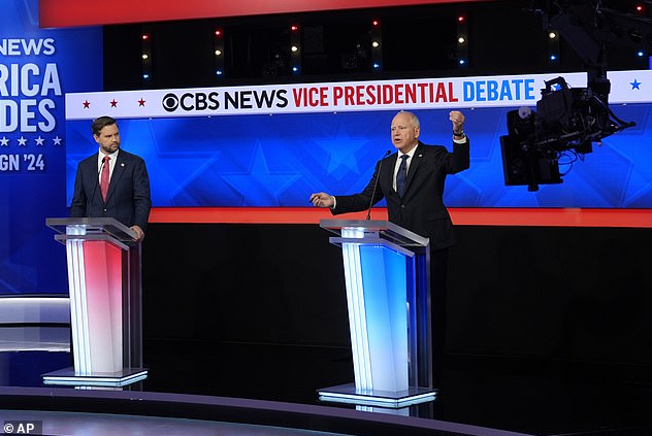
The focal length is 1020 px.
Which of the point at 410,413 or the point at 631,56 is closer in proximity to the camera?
the point at 410,413

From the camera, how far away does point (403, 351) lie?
189 inches

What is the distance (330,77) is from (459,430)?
3.28 m

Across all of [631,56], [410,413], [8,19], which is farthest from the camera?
[8,19]

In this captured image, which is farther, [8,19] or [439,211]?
[8,19]

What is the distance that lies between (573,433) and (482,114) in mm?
2947

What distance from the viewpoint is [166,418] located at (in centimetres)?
500

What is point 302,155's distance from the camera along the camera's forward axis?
7.06m

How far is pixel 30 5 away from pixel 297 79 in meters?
2.35

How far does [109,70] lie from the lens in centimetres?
754

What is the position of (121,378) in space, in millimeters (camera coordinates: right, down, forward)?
(-1051, 826, 5250)

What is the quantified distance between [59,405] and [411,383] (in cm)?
174

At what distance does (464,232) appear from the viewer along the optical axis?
637 cm

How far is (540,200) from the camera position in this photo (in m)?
6.45

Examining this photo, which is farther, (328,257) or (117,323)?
(328,257)

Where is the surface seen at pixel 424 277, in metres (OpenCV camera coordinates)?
(0.46, 0.28, 4.81)

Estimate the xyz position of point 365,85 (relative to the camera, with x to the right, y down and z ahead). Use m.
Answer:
(0.26, -0.88, 6.77)

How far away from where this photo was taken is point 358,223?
15.1ft

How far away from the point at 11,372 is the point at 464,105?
3.21m

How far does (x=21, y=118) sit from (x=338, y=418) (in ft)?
14.4

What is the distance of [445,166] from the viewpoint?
5242 mm

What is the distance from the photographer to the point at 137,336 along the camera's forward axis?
217 inches

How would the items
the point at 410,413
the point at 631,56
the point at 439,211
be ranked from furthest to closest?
the point at 631,56, the point at 439,211, the point at 410,413
